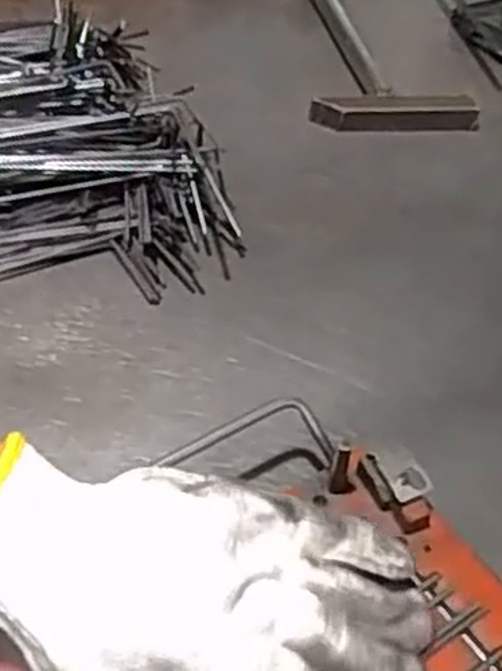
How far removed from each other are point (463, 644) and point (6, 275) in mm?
320

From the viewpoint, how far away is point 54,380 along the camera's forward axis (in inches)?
19.76

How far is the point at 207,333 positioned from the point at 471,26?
42.8 centimetres

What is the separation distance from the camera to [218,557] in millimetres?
355

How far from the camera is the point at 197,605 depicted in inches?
13.48

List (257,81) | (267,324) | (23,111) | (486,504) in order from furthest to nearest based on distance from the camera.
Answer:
(257,81) → (23,111) → (267,324) → (486,504)

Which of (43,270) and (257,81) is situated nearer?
(43,270)

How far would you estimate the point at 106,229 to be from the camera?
22.25 inches

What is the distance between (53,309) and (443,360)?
0.736 ft

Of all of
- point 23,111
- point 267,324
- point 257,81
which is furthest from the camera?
point 257,81

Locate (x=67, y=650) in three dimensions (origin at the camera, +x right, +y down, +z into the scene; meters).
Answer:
(-0.064, 0.109, 0.338)

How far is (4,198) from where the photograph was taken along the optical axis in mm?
559

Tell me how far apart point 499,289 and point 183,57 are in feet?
1.076

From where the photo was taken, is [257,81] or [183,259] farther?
[257,81]

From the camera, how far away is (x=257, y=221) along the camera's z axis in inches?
23.94

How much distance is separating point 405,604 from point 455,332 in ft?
0.641

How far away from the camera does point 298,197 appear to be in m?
0.627

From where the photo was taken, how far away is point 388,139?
2.215 feet

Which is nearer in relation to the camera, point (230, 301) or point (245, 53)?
point (230, 301)

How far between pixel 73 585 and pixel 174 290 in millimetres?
239

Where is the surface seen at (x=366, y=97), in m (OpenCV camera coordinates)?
(0.085, -0.175, 0.670)

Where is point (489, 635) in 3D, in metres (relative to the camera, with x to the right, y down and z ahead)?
(0.100, 0.125, 0.406)

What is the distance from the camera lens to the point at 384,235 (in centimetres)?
60.3
